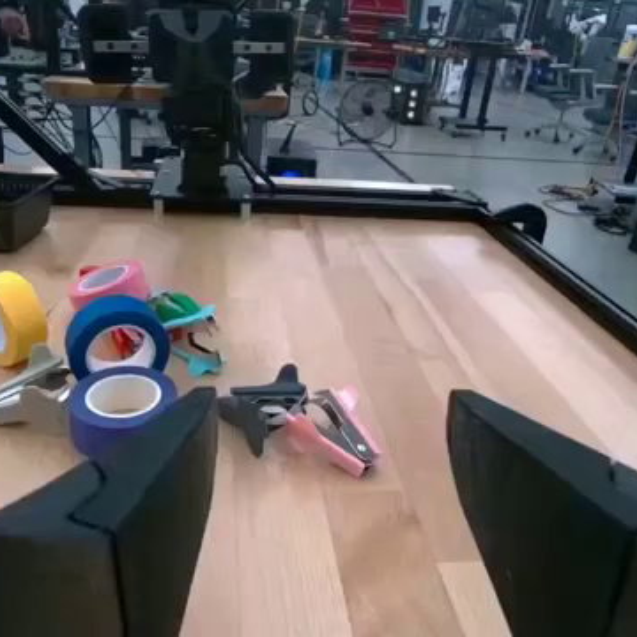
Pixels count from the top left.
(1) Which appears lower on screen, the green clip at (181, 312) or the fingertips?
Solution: the fingertips
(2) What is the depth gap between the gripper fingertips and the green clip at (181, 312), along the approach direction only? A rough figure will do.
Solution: 0.33 metres
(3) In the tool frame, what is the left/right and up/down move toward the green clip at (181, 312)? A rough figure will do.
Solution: 0.09 metres left; 0.10 metres down
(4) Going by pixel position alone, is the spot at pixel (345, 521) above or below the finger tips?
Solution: below
